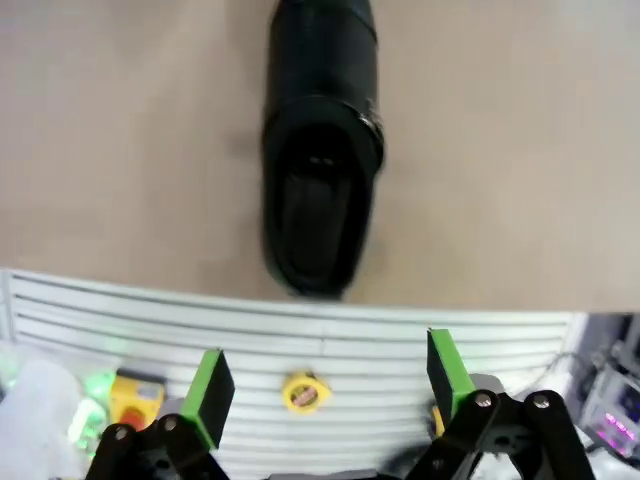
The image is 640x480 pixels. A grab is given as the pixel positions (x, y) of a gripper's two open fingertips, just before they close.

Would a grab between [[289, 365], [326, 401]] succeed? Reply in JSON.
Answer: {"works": true}

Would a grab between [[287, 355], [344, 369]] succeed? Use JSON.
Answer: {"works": false, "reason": "misses"}

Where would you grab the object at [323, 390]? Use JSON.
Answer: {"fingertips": [[275, 393], [335, 381]]}

